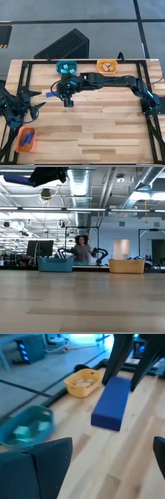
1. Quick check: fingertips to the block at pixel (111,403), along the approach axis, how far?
Along the gripper's pointing direction, the block at pixel (111,403) lies ahead of the fingertips by 0.018m.
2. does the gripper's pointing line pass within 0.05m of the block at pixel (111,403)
yep
